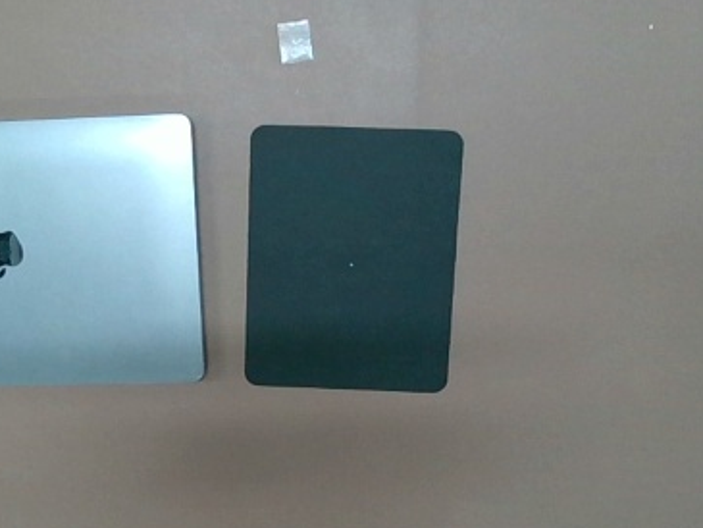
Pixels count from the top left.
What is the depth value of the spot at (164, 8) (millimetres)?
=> 557 millimetres
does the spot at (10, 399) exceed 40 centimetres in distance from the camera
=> yes
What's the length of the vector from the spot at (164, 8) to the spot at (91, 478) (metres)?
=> 0.384 metres
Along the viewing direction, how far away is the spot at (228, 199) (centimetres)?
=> 57.9 centimetres
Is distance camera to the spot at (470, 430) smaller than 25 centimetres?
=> no
